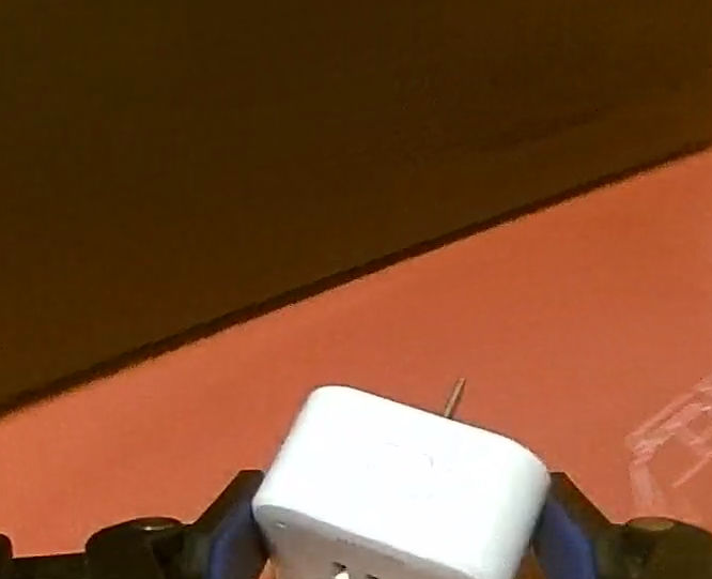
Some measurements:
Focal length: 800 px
| depth to point <391, 56> | 19.5 centimetres |
| point <144, 184> distance from viewpoint | 18.9 centimetres |
| more distant of point <398, 302> / point <134, 132> | point <398, 302> |
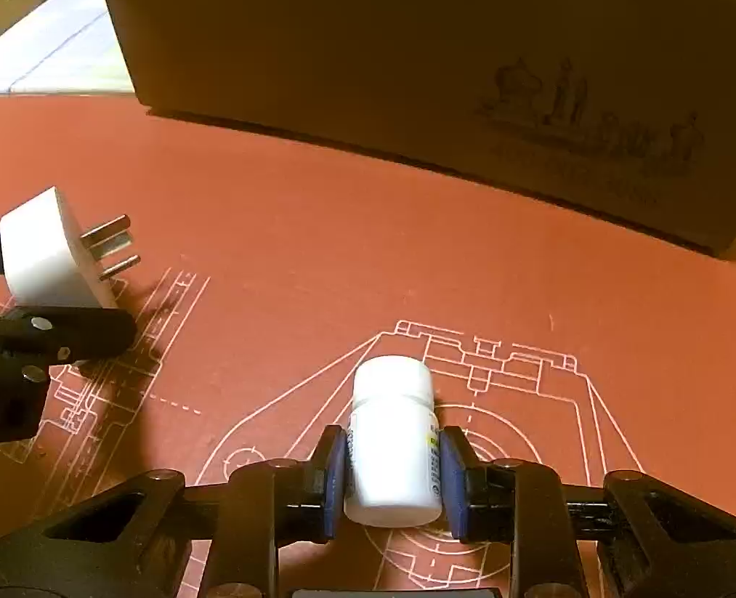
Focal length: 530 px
| depth to point <576, 195> | 22.9 centimetres |
| point <654, 77> distance from viewpoint | 16.8 centimetres |
| more distant of point <381, 80> / point <631, 62> | point <381, 80> |
